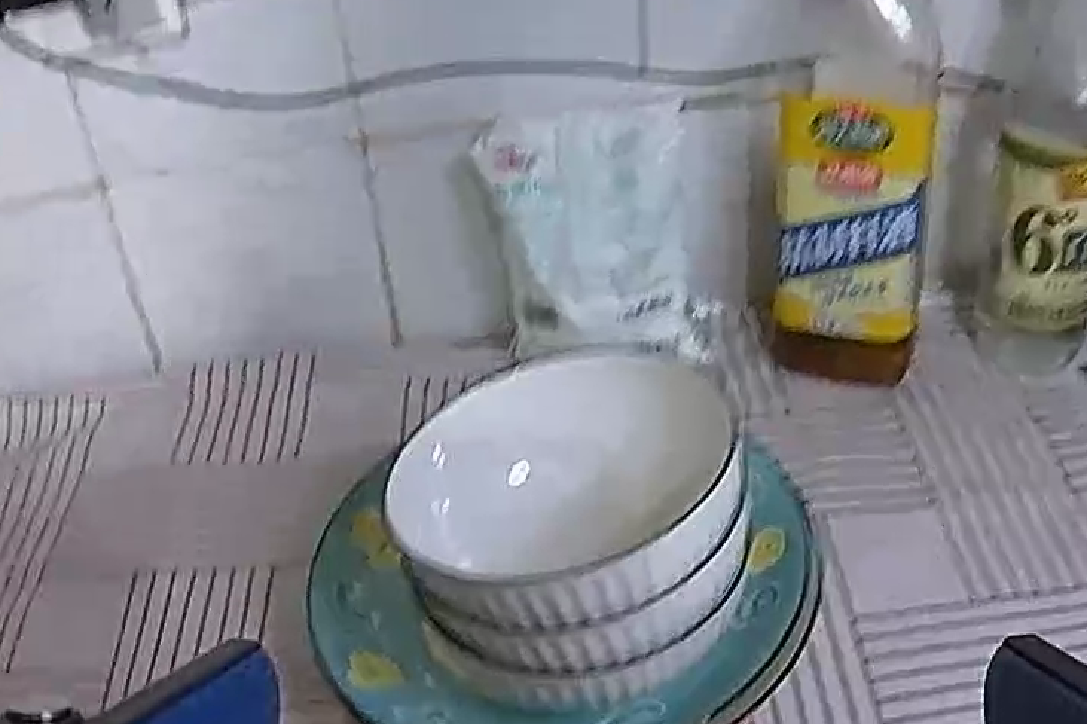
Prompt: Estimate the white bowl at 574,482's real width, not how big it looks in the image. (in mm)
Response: 117 millimetres

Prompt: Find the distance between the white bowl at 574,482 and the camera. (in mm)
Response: 404 millimetres

